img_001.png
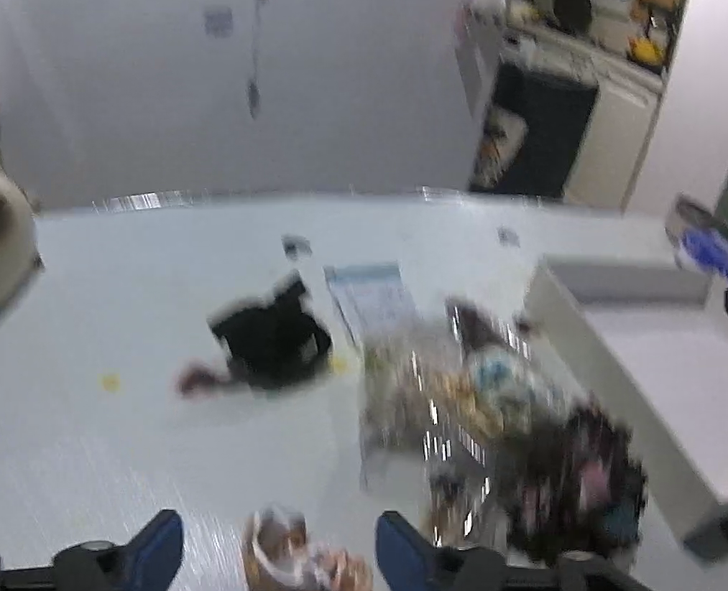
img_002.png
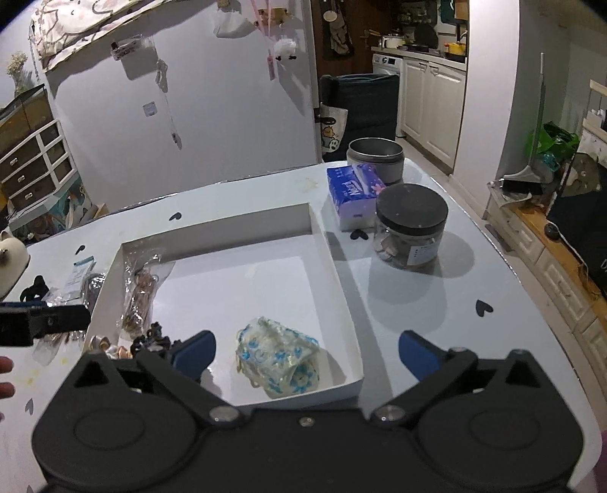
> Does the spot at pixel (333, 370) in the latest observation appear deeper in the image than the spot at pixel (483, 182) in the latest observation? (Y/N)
N.
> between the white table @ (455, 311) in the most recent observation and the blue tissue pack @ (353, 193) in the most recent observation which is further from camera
The blue tissue pack.
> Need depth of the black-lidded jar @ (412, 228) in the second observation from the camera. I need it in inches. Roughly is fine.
12in.
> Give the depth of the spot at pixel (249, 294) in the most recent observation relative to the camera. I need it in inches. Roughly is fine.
14in.
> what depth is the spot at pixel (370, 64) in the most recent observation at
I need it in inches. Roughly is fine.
100in.
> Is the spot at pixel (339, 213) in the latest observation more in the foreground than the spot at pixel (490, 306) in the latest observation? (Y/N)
N.
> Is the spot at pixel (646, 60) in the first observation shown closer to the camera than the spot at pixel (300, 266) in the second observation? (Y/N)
N.
